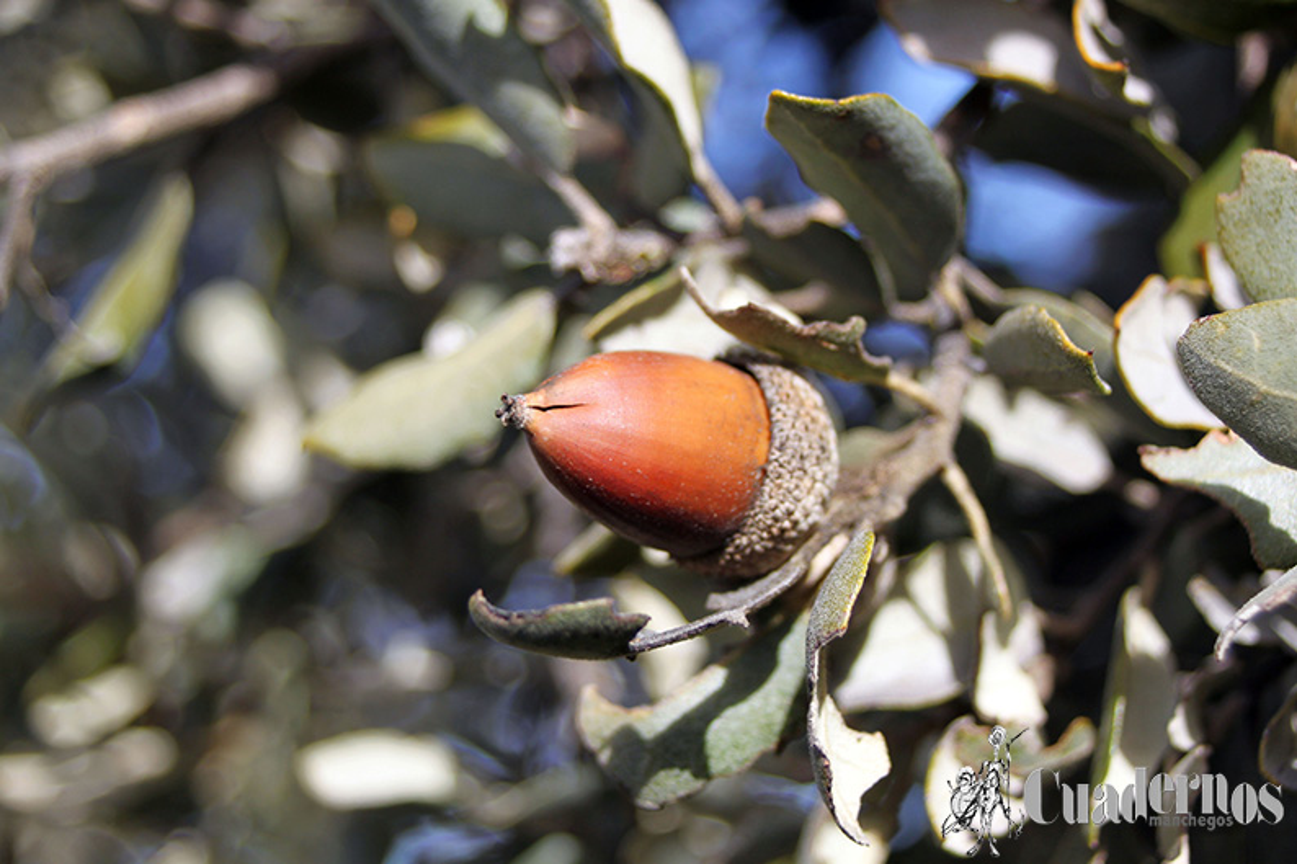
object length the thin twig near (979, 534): 14 millimetres
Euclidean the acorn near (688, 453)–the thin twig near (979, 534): 27 millimetres
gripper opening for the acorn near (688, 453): 16 millimetres
